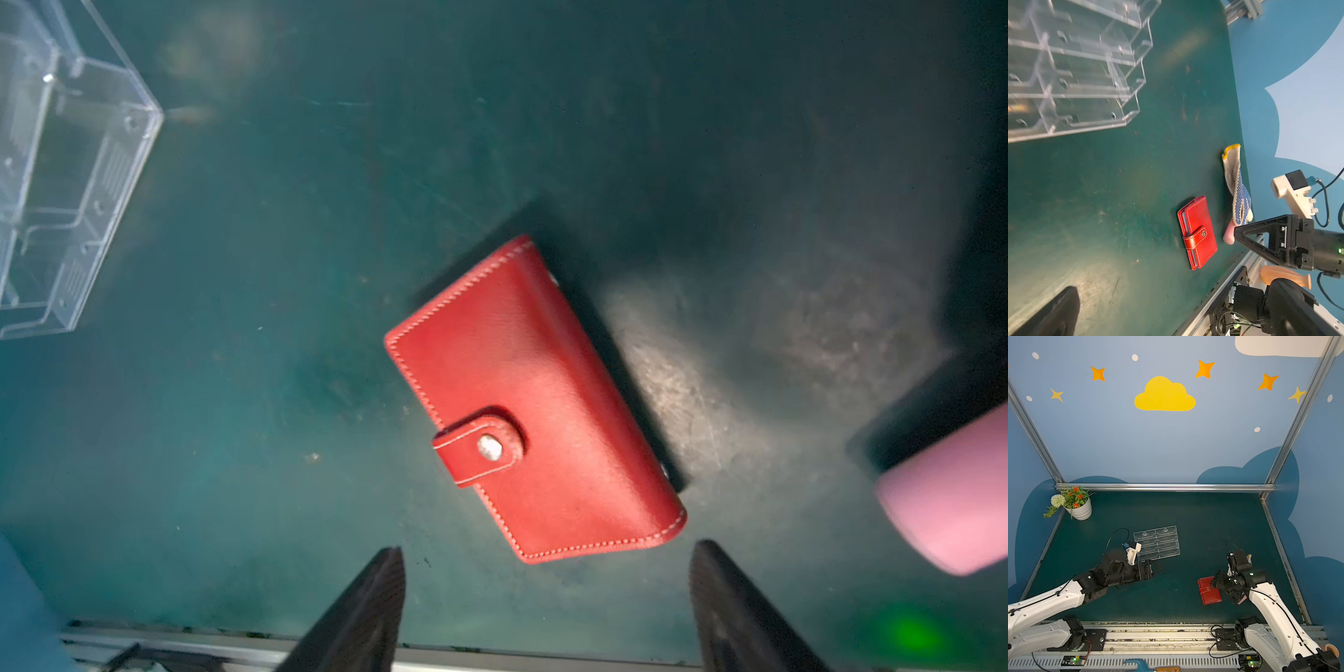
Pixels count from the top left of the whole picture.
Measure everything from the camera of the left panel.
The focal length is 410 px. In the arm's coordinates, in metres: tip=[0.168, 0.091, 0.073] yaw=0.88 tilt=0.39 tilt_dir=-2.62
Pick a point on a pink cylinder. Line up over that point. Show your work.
Pink cylinder: at (986, 495)
Going straight down, the gripper lands at: (586, 458)
Offset right in the image ≈ 0.097 m
Offset up in the image ≈ 0.018 m (as if seen from straight overhead; perspective puts the point's pixel below the landing spot)
Image right, in the arm's axes = (cos(yaw), sin(yaw)) = (cos(0.88), sin(0.88)) = (0.637, 0.771)
Image up, in the arm's axes = (-sin(yaw), cos(yaw)) = (-0.771, 0.637)
Move = offset right × image right + offset up × image up = 0.097 × (0.637, 0.771) + 0.018 × (-0.771, 0.637) = (0.048, 0.086) m
Target = tip + move = (0.168, 0.091) + (0.048, 0.086) = (0.216, 0.177) m
Distance to move = √(0.048² + 0.086²) = 0.098 m
Already lined up (within 0.02 m)? 0.098 ≥ 0.02, so no
